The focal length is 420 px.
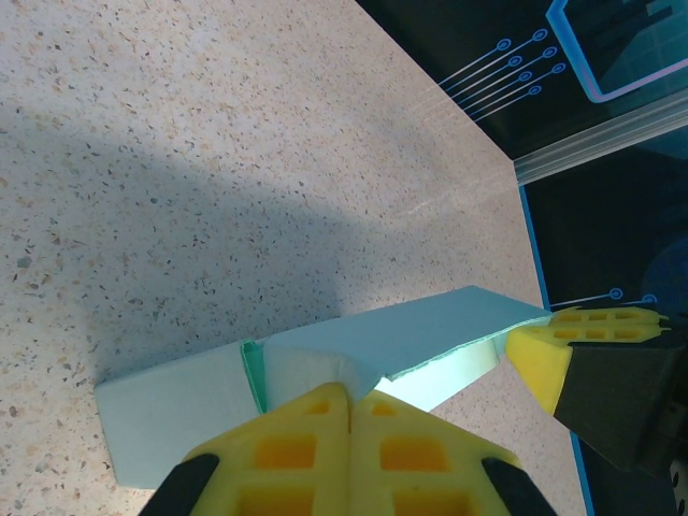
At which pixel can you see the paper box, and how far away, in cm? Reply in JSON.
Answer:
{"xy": [398, 339], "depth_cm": 12.4}

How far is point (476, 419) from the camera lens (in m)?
0.390

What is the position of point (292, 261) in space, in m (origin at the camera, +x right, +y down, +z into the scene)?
(-0.033, 0.003, 0.268)

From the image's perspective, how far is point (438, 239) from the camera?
1.412 ft

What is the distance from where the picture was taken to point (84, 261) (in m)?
0.176

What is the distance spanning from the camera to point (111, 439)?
0.521ft

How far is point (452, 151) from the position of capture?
0.529m

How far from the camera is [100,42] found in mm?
208

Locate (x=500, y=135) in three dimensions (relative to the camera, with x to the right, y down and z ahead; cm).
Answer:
(26.4, -20.5, 70.4)

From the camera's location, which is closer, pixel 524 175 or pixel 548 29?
pixel 548 29

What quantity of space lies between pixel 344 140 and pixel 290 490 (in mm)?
321

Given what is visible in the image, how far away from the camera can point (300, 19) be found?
34.9 centimetres

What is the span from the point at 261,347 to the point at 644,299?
687 millimetres

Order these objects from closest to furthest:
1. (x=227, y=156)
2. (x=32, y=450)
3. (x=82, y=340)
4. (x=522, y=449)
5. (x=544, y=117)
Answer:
(x=32, y=450) → (x=82, y=340) → (x=227, y=156) → (x=522, y=449) → (x=544, y=117)

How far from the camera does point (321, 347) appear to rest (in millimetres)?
103

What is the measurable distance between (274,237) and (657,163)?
0.667 meters

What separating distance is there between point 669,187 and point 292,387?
0.737 meters

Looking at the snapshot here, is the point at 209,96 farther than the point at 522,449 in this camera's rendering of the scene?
No
